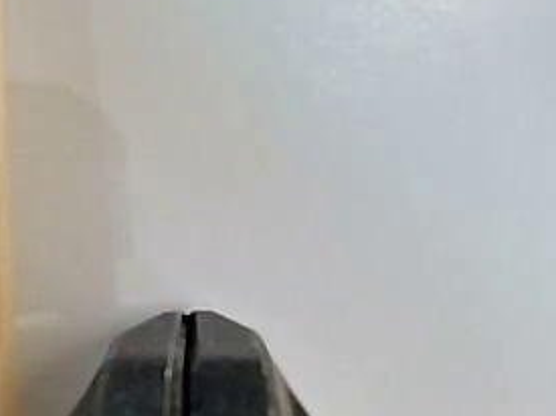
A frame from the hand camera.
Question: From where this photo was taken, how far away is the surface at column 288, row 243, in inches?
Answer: about 4.0 inches

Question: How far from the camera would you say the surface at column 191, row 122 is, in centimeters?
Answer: about 10.3 centimeters

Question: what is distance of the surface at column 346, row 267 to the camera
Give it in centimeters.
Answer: about 10.4 centimeters

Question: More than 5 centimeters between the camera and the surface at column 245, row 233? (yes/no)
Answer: yes

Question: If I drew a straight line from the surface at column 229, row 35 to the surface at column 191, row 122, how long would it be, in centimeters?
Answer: about 1.9 centimeters

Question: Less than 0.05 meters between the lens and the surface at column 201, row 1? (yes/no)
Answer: no

